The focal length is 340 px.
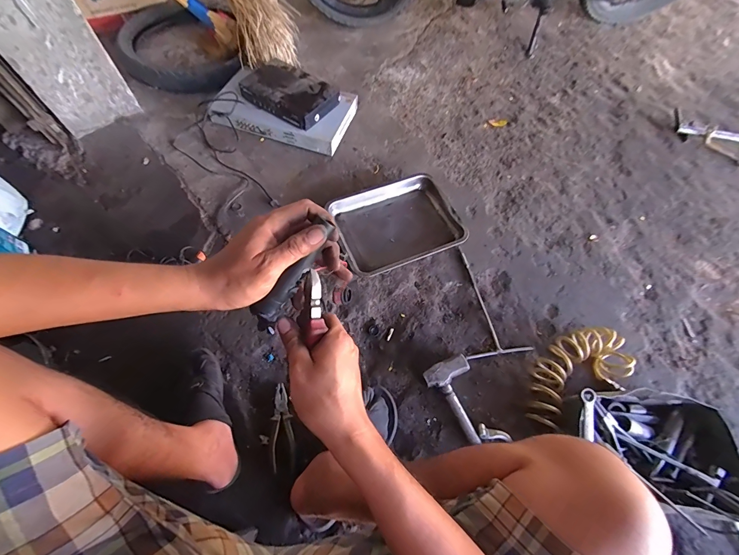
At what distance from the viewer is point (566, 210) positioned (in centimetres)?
105.4

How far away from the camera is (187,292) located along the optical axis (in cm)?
32.3

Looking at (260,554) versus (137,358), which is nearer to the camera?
(260,554)

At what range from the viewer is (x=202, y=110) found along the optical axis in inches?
43.50

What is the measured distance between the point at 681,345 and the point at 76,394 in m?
1.212

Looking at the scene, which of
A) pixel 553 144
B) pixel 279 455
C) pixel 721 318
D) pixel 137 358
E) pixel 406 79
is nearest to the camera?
pixel 279 455

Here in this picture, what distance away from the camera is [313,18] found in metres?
1.470

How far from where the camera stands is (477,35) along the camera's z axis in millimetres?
1440

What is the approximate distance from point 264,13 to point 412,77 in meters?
0.553

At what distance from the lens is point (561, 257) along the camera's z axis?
0.966 metres

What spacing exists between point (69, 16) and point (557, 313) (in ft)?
4.788

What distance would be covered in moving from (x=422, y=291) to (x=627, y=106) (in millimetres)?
1121

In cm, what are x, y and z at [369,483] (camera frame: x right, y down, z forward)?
(0.0, 18.0, 29.7)

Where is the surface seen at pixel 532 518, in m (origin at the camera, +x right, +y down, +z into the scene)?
(0.157, 0.231, 0.327)

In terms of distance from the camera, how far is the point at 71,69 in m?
0.923

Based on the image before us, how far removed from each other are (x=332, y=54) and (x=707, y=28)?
1667 millimetres

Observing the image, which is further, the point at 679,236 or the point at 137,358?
the point at 679,236

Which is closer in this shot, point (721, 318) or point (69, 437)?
point (69, 437)

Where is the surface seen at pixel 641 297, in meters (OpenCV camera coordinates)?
(0.736, 0.053, 0.920)

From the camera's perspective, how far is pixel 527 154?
1151 millimetres

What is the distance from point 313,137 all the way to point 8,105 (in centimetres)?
86.2

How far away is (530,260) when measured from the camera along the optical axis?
96.4 cm

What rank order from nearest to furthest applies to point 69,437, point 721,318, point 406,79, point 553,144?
point 69,437 < point 721,318 < point 553,144 < point 406,79
